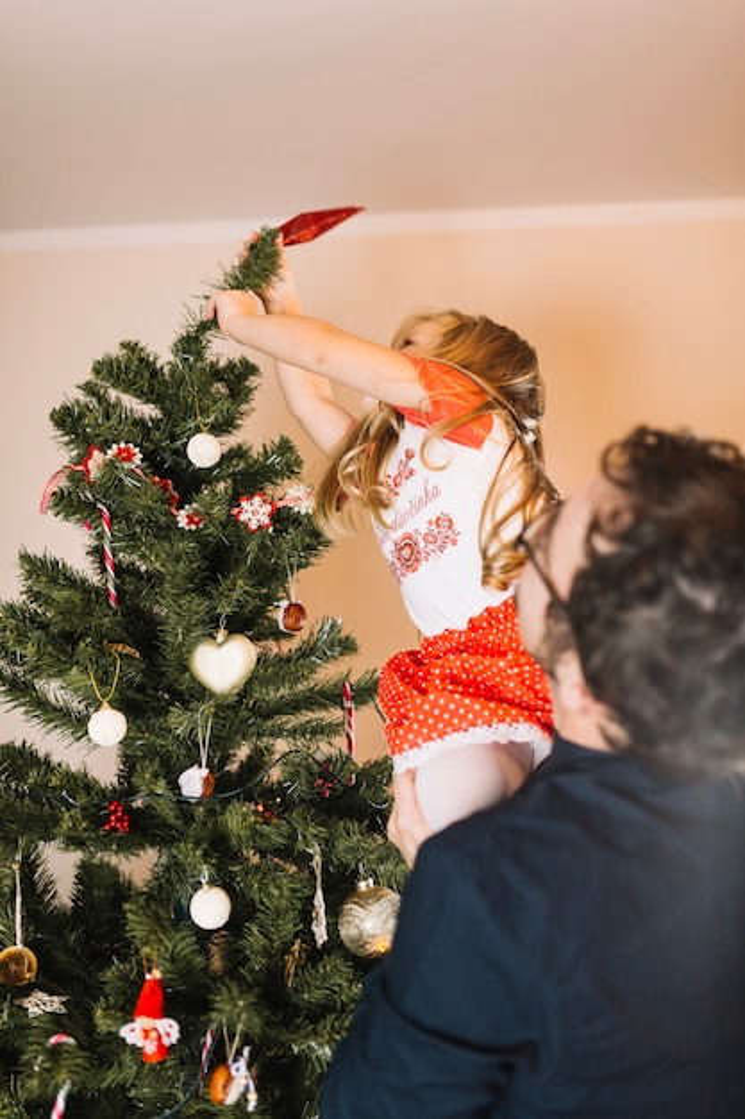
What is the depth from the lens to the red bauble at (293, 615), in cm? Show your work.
Opposite edges: (292, 600), (292, 635)
Physical span across the view ≈ 4.5 cm
Apparent span = 635 - 600 = 35 px
Focal length ≈ 960 px
Distance = focal length × physical span / apparent span = 960 × 4.5 / 35 = 123.4 cm
